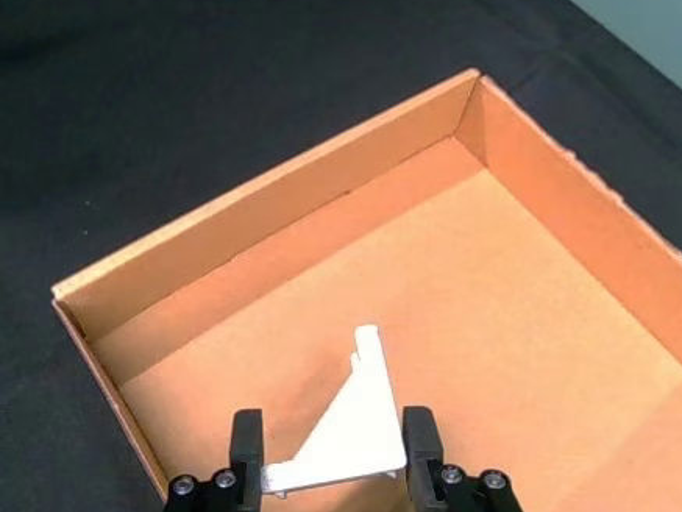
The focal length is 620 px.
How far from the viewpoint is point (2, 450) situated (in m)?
0.208

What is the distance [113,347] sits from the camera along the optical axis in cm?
23.0

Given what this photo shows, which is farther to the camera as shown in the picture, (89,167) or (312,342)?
(89,167)

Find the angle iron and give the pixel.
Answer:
(355,422)

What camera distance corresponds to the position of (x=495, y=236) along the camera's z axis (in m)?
0.282

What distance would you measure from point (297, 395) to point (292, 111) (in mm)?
142

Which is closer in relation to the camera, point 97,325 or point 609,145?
point 97,325

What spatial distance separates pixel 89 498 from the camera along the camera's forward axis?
8.10 inches

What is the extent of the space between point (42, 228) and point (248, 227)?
0.089 meters

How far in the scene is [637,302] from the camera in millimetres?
268

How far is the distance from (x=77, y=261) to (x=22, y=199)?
4.1 centimetres

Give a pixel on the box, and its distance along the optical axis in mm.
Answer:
(256, 205), 237 mm

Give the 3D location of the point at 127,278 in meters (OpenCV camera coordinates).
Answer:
(-0.077, 0.008, 0.215)

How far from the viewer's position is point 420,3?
1.154ft

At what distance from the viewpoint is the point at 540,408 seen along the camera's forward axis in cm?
24.6

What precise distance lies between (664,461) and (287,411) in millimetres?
143

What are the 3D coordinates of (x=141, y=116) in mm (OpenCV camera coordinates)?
(-96, -67, 286)

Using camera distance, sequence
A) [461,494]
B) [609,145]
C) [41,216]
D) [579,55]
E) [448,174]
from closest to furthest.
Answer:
1. [461,494]
2. [41,216]
3. [448,174]
4. [609,145]
5. [579,55]

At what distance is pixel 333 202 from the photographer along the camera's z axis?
0.276 metres
